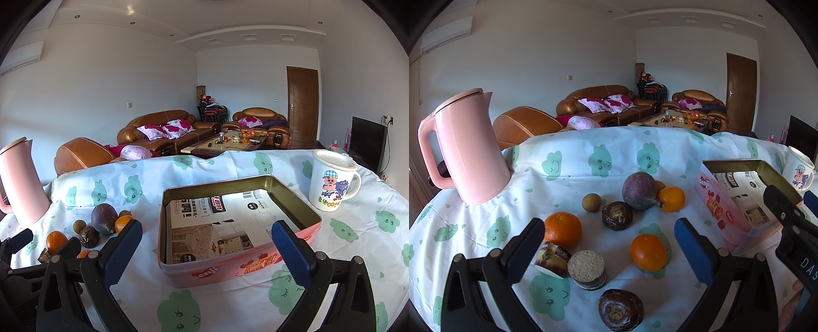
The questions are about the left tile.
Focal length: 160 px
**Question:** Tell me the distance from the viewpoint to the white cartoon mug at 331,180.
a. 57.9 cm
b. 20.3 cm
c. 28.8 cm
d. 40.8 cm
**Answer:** b

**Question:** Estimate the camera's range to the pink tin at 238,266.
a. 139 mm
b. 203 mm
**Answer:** a

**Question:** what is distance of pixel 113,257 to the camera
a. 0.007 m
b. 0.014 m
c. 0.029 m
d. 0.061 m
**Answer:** d

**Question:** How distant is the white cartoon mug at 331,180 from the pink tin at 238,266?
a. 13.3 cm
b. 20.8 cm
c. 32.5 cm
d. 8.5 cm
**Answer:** b

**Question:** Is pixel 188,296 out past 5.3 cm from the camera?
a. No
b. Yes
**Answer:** b

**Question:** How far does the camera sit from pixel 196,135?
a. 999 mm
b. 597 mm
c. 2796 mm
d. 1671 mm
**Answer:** c

